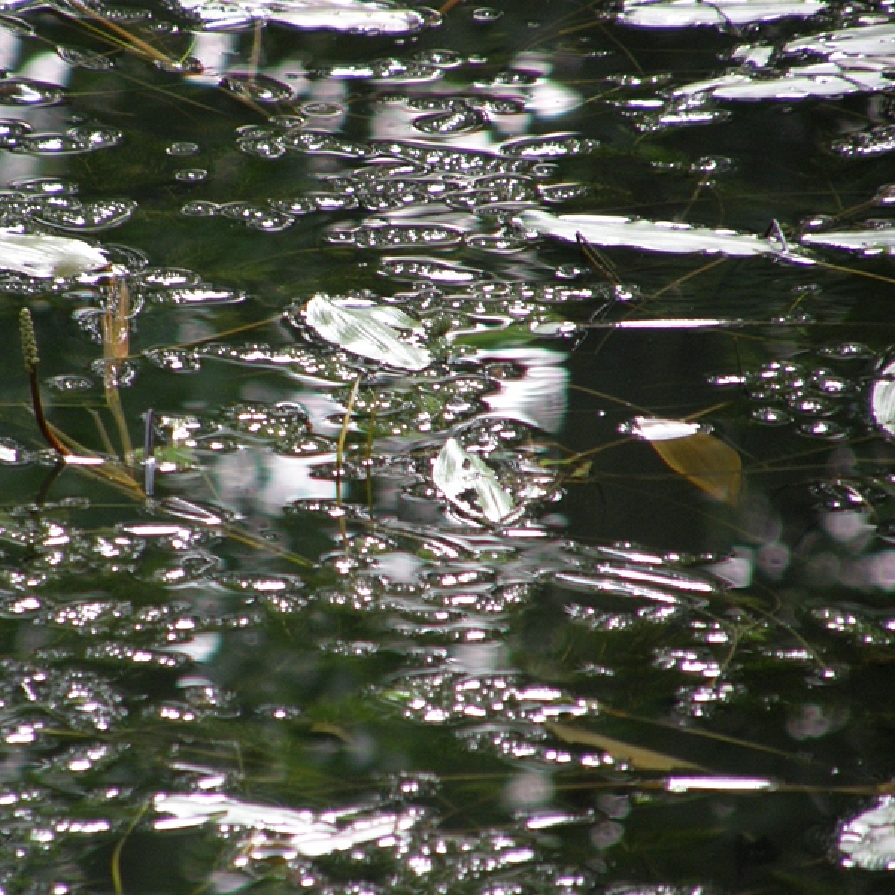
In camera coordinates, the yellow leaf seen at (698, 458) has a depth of 79.8 cm.
